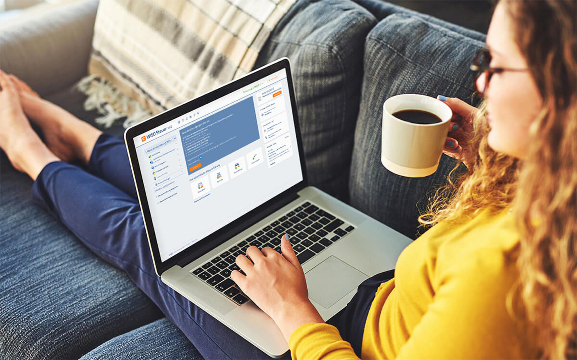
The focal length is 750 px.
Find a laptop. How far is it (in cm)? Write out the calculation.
Location: (246, 203)
Endpoints: (166, 110), (341, 309)
Apparent size = √((341 - 166)² + (309 - 110)²) = 265 px
Actual size ≈ 43.1 cm
Distance = focal length × actual size / apparent size = 750 × 43.1 / 265 = 122.0 cm
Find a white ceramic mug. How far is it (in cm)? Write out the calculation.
Location: (412, 136)
Endpoints: (406, 176), (420, 94)
Apparent size = √((420 - 406)² + (176 - 94)²) = 83 px
Actual size ≈ 11.9 cm
Distance = focal length × actual size / apparent size = 750 × 11.9 / 83 = 107.5 cm
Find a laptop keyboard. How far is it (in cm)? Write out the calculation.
Location: (302, 241)
Endpoints: (203, 280), (336, 216)
Apparent size = √((336 - 203)² + (280 - 216)²) = 148 px
Actual size ≈ 25.1 cm
Distance = focal length × actual size / apparent size = 750 × 25.1 / 148 = 127.2 cm
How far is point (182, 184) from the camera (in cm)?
117.1
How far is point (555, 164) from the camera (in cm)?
85.9
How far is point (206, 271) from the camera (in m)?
1.21
